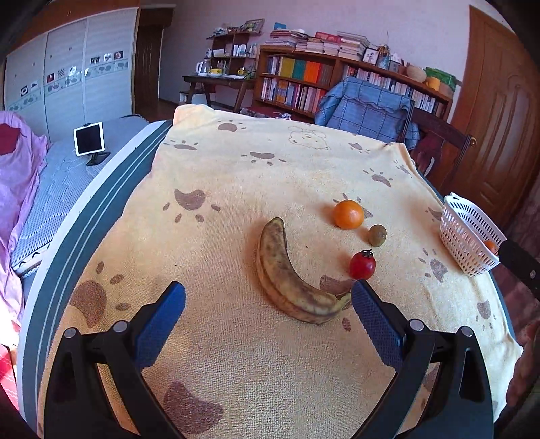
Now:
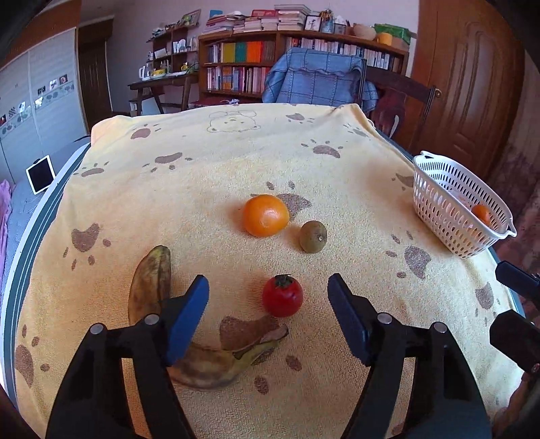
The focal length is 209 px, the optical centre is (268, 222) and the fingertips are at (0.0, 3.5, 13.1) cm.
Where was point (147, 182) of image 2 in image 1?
[250, 170]
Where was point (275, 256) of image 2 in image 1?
[352, 243]
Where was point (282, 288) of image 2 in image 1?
[367, 257]
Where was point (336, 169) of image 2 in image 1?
[388, 195]
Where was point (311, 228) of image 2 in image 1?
[377, 229]
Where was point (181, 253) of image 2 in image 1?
[288, 228]
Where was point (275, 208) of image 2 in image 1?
[357, 210]
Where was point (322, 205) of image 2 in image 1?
[379, 218]
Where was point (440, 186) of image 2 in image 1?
[460, 218]
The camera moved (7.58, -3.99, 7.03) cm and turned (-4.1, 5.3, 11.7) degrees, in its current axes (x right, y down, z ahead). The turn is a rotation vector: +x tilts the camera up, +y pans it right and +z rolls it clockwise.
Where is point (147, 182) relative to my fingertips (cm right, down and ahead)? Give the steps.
In image 1: (250, 170)
Lens distortion: too large to triangulate
Depth ≈ 22.3 cm
Right of the camera ≈ -14.9 cm
Down from the camera ≈ -5.0 cm
From the fingertips = (right, down, depth) - fingertips = (-14.9, -5.0, 22.3) - (0.0, 3.5, 13.1) = (-14.9, -8.5, 9.2) cm
Is that point where the fingertips would close? no
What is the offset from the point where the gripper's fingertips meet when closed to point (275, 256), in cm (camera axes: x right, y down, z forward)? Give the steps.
In image 1: (352, 243)
Lens distortion: too large to triangulate
Depth ≈ 17.8 cm
Right of the camera = (x - centre x) * depth / focal length = (275 - 268) * 17.8 / 209 = 0.6 cm
Down from the camera = (y - centre y) * depth / focal length = (256 - 222) * 17.8 / 209 = 2.9 cm
From the fingertips = (right, down, depth) - fingertips = (0.6, 2.9, 17.8) - (0.0, 3.5, 13.1) = (0.6, -0.6, 4.7) cm
Is that point where the fingertips would close? no
